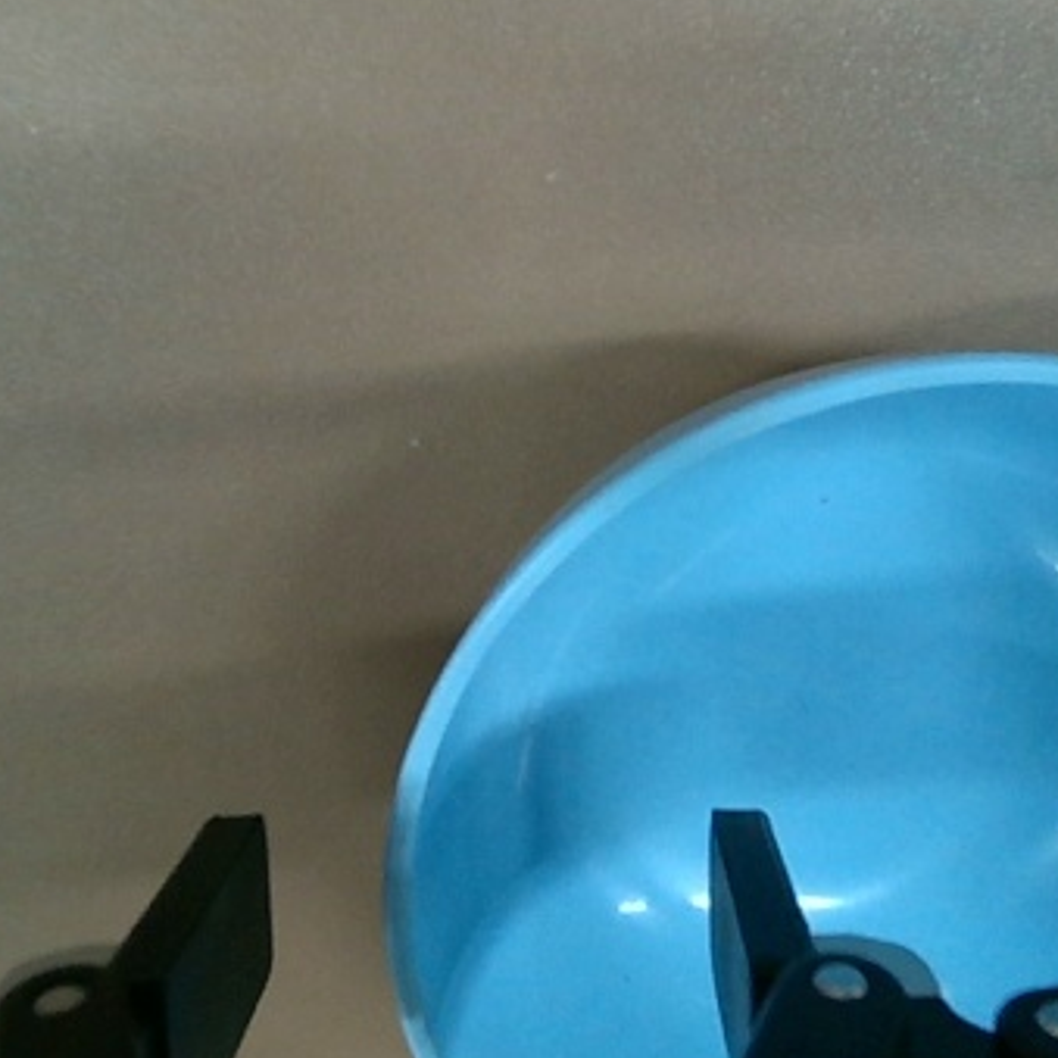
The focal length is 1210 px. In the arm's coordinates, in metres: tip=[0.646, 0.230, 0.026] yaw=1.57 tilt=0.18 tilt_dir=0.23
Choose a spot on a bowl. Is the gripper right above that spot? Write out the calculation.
Bowl: at (1025, 685)
Spot straight below the gripper: (489, 850)
Error right in the picture ≈ 0.084 m
Error up in the picture ≈ 0.010 m
Picture right, in the arm's axes = (cos(yaw), sin(yaw)) = (cos(1.57), sin(1.57)) = (0.001, 1.000)
Picture up, in the arm's axes = (-sin(yaw), cos(yaw)) = (-1.000, 0.001)
Move = error right × picture right + error up × picture up = 0.084 × (0.001, 1.000) + 0.010 × (-1.000, 0.001) = (-0.010, 0.084) m
New position = tip + move = (0.646, 0.230) + (-0.010, 0.084) = (0.636, 0.314) m
Length of the move = √((-0.010)² + 0.084²) = 0.085 m
Lined up (within 0.02 m)? 0.085 ≥ 0.02, so no
